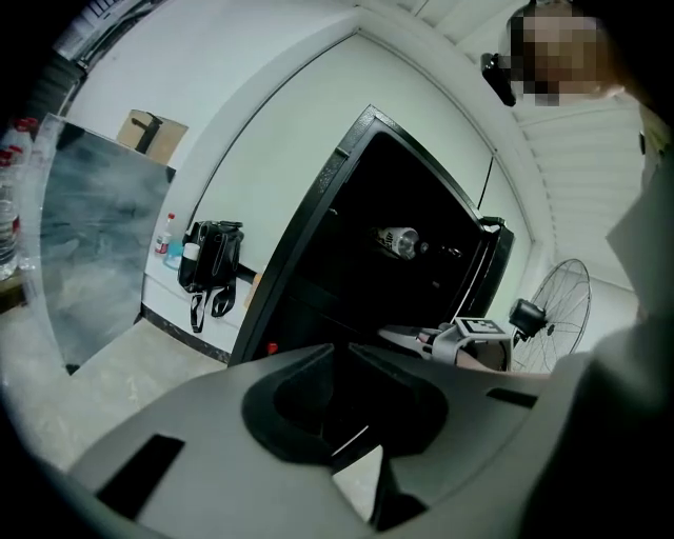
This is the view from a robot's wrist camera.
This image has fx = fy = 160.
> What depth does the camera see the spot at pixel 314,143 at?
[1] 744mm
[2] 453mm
1
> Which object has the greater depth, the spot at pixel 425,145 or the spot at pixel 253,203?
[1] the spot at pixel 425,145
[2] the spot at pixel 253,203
1
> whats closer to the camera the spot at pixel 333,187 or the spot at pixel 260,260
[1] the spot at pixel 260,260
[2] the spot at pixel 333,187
2
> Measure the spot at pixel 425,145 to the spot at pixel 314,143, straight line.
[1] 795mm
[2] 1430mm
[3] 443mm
1
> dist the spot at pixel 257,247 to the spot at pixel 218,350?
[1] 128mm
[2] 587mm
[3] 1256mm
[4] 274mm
2
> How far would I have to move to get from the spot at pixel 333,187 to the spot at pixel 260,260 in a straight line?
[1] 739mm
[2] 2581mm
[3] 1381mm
1
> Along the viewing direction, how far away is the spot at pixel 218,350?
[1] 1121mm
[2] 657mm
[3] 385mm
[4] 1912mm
2
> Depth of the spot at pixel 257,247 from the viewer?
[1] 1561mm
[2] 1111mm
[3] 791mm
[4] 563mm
3
